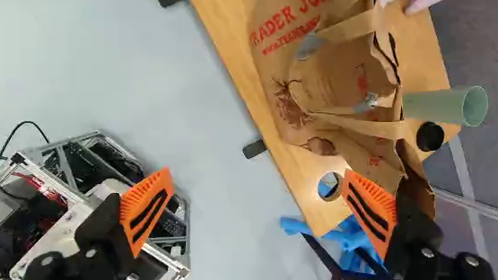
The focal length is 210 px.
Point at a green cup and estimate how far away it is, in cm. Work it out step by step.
Pixel: (460, 106)
Edges: (445, 90), (445, 122)
Apparent size = 122 - 90 = 32 px
Physical size ≈ 7.4 cm
Depth = focal length × physical size / apparent size = 210 × 7.4 / 32 = 48.6 cm
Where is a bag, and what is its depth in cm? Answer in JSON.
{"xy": [331, 80], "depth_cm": 36.9}
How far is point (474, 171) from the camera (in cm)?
75.4
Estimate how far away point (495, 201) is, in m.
0.73
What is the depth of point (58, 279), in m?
0.10
